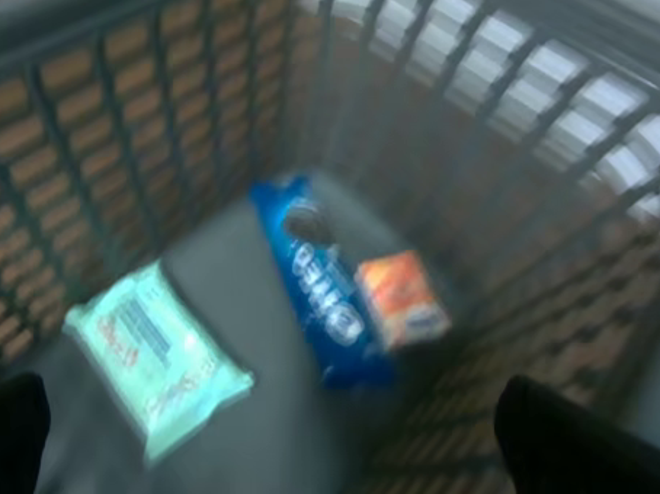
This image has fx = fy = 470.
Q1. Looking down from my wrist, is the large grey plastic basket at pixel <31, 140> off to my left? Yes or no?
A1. Yes

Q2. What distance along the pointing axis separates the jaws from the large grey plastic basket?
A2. 17.3 cm

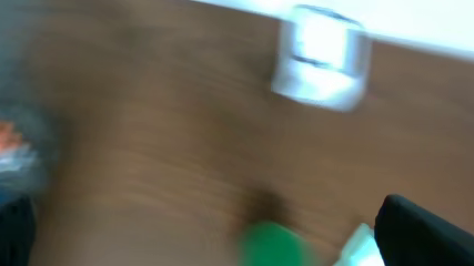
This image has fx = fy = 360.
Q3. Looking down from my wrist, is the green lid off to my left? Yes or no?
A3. No

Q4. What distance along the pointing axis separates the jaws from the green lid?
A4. 17.8 cm

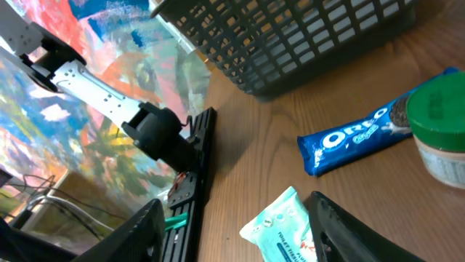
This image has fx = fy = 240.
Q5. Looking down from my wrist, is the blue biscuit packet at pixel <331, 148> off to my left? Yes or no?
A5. No

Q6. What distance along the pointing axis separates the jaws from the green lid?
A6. 11.1 cm

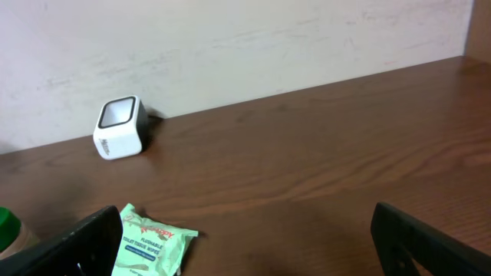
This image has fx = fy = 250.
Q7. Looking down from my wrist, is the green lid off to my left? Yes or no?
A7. Yes

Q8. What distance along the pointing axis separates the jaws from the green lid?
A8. 13.3 cm

